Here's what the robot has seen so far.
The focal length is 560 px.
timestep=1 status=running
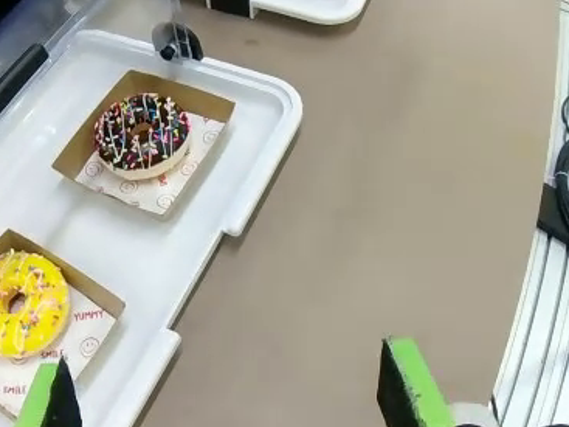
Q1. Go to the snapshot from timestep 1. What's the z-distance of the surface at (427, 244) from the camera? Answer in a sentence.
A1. The surface at (427, 244) lies at roughly 50.6 cm from the camera.

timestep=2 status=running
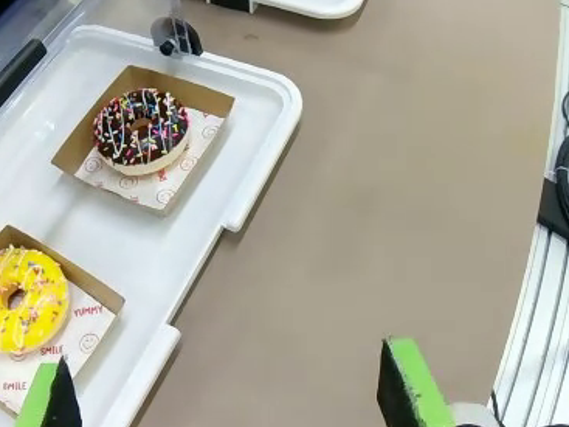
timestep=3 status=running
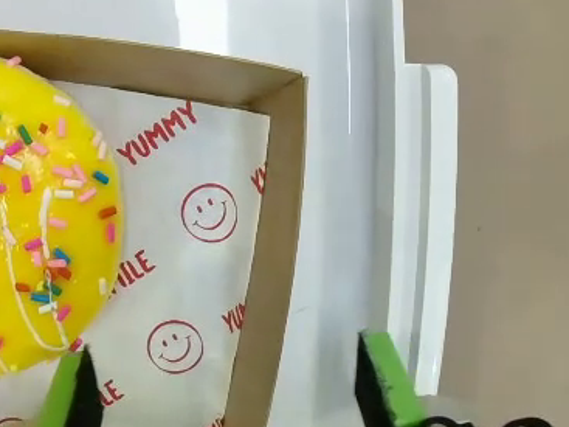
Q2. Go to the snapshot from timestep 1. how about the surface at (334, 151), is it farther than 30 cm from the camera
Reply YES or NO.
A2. YES

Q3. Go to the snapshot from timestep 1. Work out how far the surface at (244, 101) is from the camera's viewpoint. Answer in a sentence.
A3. The camera sees the surface at (244, 101) at a depth of 56.9 cm.

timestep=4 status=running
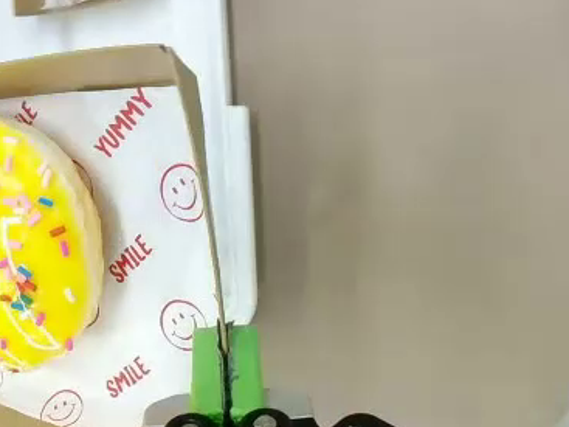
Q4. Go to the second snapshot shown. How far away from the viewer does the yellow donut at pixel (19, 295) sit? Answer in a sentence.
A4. The distance between the camera and the yellow donut at pixel (19, 295) comes out to 45.7 cm.

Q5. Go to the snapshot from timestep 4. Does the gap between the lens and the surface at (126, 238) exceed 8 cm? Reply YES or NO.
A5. YES

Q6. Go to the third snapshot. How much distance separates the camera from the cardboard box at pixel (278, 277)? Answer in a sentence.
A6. The camera sees the cardboard box at pixel (278, 277) at a depth of 16.0 cm.

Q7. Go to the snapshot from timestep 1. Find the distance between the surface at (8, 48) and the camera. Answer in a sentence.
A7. Along the camera's viewing axis, the surface at (8, 48) is 38.8 cm out.

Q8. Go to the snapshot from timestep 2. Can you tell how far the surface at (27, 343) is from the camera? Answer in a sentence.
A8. Relative to the camera, the surface at (27, 343) sits at a depth of 41.4 cm.

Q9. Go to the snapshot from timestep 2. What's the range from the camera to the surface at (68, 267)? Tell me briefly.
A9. The surface at (68, 267) sits 45.1 cm from the camera.

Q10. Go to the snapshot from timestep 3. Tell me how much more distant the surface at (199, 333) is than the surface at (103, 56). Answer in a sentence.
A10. From the viewpoint, the surface at (199, 333) is farther than the surface at (103, 56) by approximately 3.9 cm.

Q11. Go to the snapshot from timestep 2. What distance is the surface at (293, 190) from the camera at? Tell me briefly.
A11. The depth of the surface at (293, 190) is 52.8 cm.

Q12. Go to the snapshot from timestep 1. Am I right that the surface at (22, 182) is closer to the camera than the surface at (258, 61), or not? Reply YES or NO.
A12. YES

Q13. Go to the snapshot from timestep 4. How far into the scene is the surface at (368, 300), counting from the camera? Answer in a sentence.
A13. The surface at (368, 300) appears at a camera distance of 41.1 cm.

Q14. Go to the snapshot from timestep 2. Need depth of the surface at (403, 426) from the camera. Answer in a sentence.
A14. The surface at (403, 426) lies at roughly 12.1 cm from the camera.

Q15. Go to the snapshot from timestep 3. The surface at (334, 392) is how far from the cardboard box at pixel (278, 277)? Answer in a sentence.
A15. Taking depth into account, the cardboard box at pixel (278, 277) and the surface at (334, 392) are 5.5 cm apart.

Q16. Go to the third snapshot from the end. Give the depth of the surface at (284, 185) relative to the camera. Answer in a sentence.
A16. The camera sees the surface at (284, 185) at a depth of 53.0 cm.

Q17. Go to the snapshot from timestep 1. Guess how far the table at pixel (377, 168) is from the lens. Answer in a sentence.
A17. The camera sees the table at pixel (377, 168) at a depth of 54.5 cm.

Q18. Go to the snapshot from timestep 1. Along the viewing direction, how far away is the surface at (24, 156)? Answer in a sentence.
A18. The camera sees the surface at (24, 156) at a depth of 54.2 cm.

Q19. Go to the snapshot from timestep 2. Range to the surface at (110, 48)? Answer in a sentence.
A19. From the lens, the surface at (110, 48) is about 59.5 cm away.

